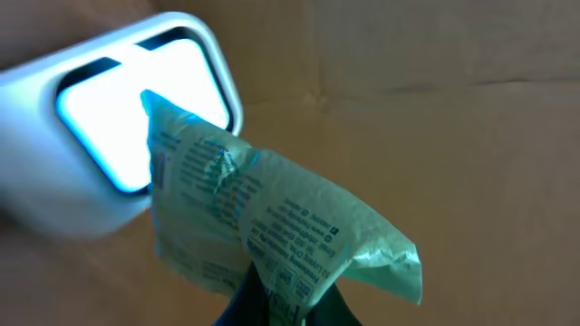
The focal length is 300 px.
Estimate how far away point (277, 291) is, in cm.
7.3
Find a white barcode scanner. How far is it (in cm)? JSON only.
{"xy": [75, 176], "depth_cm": 13.9}
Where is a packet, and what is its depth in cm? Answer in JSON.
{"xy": [245, 208], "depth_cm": 8.6}
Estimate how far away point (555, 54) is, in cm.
16.3
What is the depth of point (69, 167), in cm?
13.6
